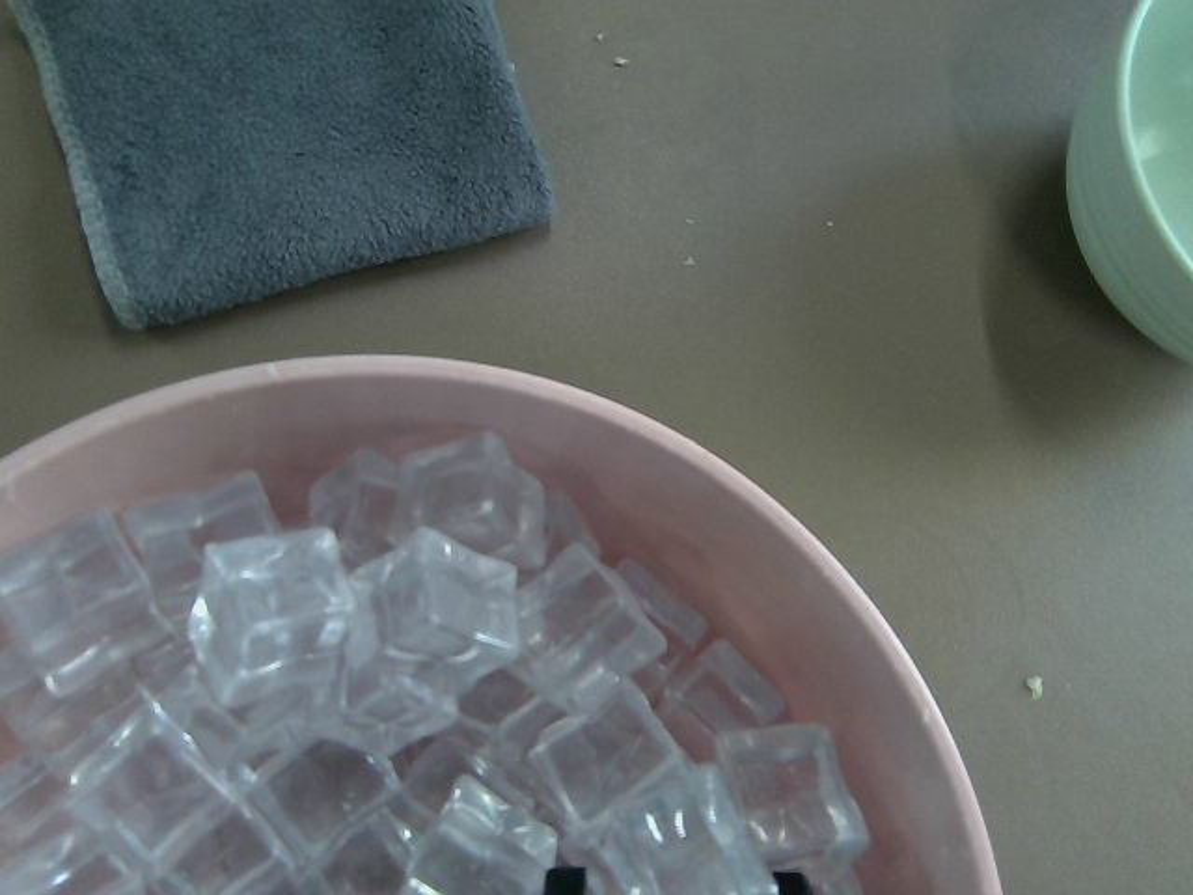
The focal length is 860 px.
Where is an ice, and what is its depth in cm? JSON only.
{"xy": [780, 815], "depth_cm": 16.3}
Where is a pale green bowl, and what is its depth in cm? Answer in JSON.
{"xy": [1132, 129], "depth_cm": 21.6}
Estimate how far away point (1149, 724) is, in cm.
25.2
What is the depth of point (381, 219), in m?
0.238
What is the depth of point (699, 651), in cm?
18.4
